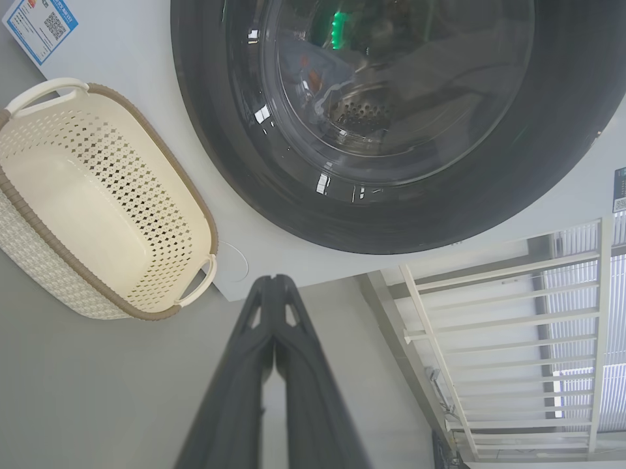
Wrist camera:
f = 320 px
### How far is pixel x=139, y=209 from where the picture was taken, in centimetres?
About 48.5 cm.

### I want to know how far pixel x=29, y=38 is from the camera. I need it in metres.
About 0.364 m.

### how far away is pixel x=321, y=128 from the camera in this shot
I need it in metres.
About 0.455 m.

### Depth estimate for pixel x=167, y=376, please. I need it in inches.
About 19.4 in.

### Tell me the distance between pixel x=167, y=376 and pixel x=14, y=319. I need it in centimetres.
About 23.8 cm.

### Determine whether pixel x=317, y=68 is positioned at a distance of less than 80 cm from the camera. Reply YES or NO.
YES.

